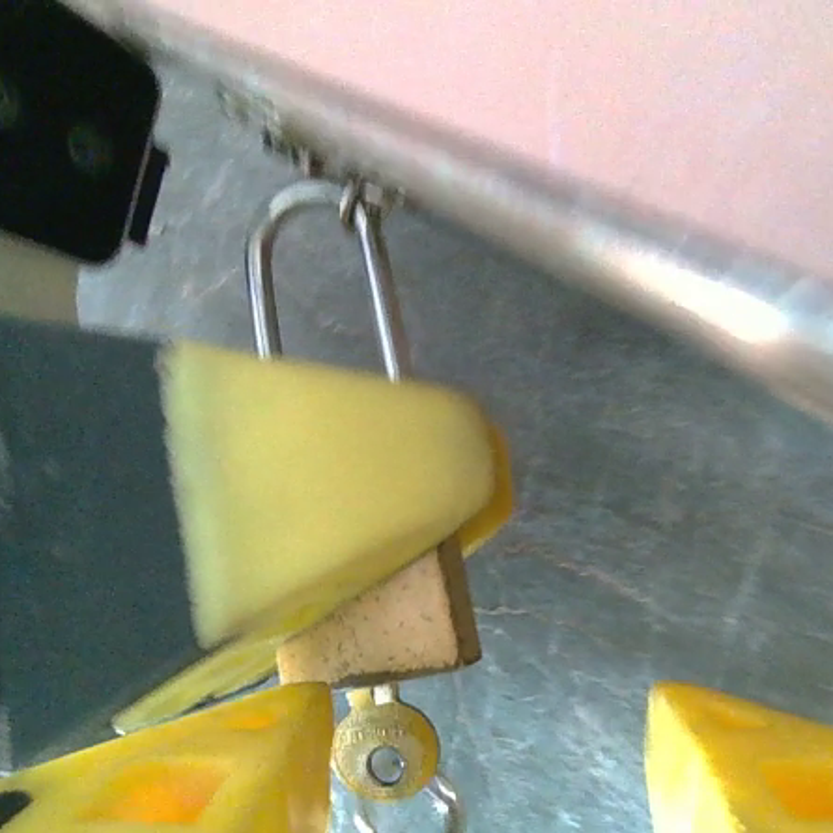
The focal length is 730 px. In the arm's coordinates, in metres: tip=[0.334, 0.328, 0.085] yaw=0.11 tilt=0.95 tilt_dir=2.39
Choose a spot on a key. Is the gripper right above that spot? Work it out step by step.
Key: pixel (385, 755)
Spot straight below the gripper: (715, 678)
Error right in the picture ≈ -0.019 m
Error up in the picture ≈ -0.007 m
Picture right, in the arm's axes = (cos(yaw), sin(yaw)) = (cos(0.11), sin(0.11)) = (0.994, 0.110)
Picture up, in the arm's axes = (-sin(yaw), cos(yaw)) = (-0.110, 0.994)
Move = error right * picture right + error up * picture up = -0.019 * (0.994, 0.110) + (-0.007) * (-0.110, 0.994) = (-0.018, -0.009) m
Target = tip + move = (0.334, 0.328) + (-0.018, -0.009) = (0.316, 0.319) m
Distance to move = sqrt((-0.018)^2 + (-0.009)^2) = 0.02012 m
Lined up (within 0.02 m)? 0.02012 >= 0.02, so no
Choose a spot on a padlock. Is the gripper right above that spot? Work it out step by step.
Padlock: pixel (385, 632)
Spot straight below the gripper: (715, 678)
Error right in the picture ≈ -0.013 m
Error up in the picture ≈ 0.010 m
Picture right, in the arm's axes = (cos(yaw), sin(yaw)) = (cos(0.11), sin(0.11)) = (0.994, 0.110)
Picture up, in the arm's axes = (-sin(yaw), cos(yaw)) = (-0.110, 0.994)
Move = error right * picture right + error up * picture up = -0.013 * (0.994, 0.110) + 0.010 * (-0.110, 0.994) = (-0.014, 0.009) m
Target = tip + move = (0.334, 0.328) + (-0.014, 0.009) = (0.320, 0.337) m
Distance to move = sqrt((-0.014)^2 + 0.009^2) = 0.017 m
Lined up (within 0.02 m)? 0.017 < 0.02, so yes
